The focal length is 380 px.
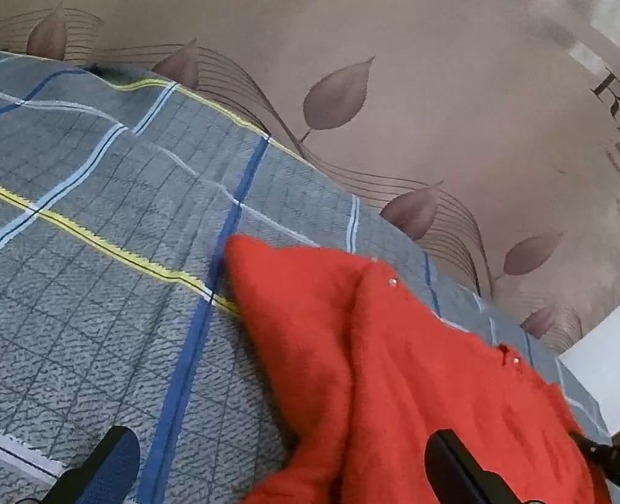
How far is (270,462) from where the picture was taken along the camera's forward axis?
12.8 cm

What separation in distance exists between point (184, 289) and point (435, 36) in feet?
1.06

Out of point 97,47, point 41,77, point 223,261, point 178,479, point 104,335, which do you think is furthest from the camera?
point 97,47

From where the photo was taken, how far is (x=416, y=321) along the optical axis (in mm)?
247

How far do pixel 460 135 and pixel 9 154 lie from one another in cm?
38.8

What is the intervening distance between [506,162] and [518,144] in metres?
0.03

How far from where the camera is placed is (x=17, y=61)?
0.26 metres

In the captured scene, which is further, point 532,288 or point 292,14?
point 532,288

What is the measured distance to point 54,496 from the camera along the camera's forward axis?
0.06m

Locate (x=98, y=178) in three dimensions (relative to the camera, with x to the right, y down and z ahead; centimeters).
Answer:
(-12.3, -4.9, 19.6)

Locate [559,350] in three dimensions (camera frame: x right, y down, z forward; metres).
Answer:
(0.419, 0.140, 0.511)

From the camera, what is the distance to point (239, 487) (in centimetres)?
11.2

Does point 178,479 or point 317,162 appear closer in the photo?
point 178,479

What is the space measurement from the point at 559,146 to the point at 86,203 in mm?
428

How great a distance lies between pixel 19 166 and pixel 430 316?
31.0 cm

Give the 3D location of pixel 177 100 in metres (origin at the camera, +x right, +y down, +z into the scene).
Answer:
(-0.115, -0.142, 0.308)

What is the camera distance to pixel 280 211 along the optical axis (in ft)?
0.99

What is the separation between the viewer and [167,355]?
13.8cm

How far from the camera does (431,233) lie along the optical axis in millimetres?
420

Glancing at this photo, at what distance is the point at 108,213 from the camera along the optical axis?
182 millimetres

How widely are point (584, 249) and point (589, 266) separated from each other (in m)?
0.04

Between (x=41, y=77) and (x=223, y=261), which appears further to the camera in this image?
(x=41, y=77)

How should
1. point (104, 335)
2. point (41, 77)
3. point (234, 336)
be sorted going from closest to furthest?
point (104, 335) < point (234, 336) < point (41, 77)
